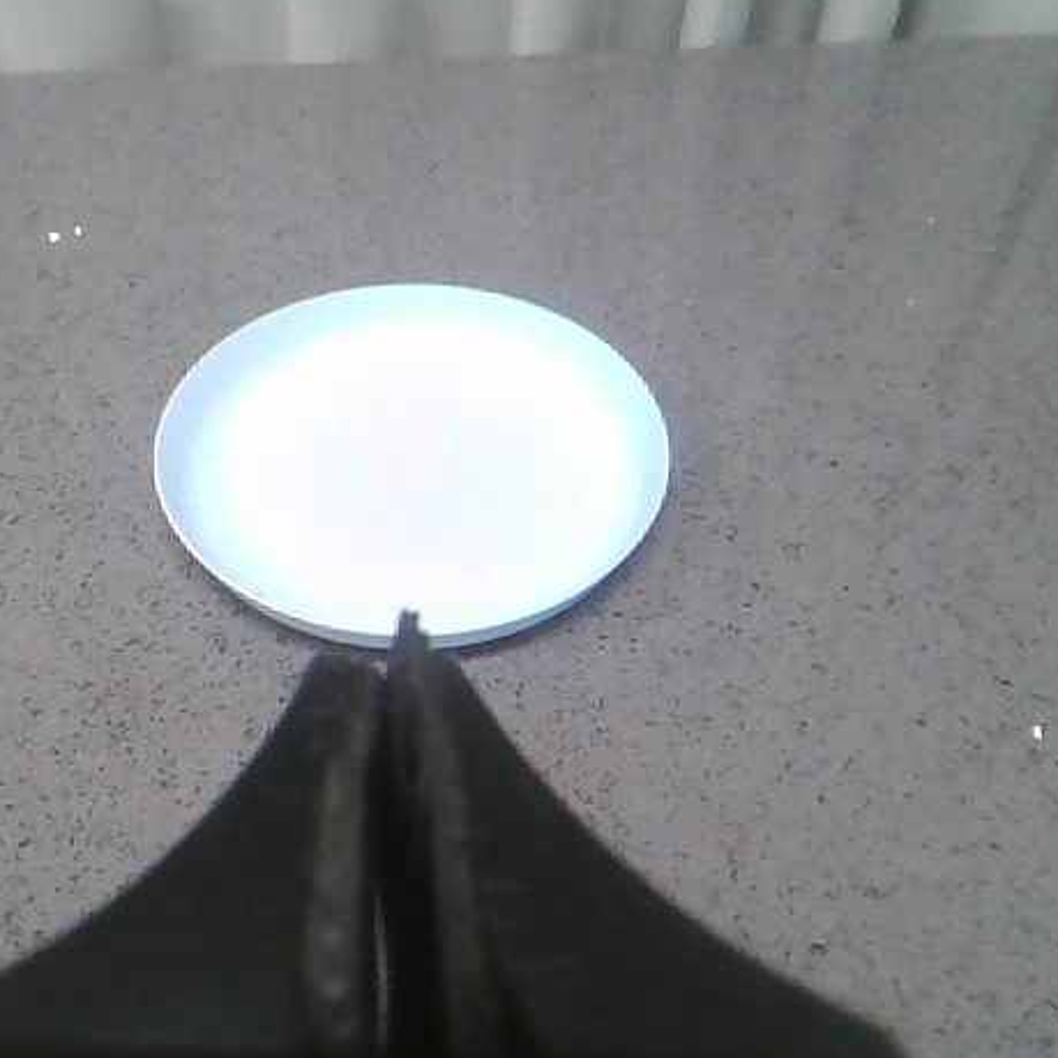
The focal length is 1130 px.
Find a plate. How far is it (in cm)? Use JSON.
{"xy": [441, 452], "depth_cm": 42.9}
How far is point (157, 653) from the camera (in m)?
0.365
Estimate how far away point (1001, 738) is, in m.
0.333
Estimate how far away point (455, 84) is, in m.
0.650
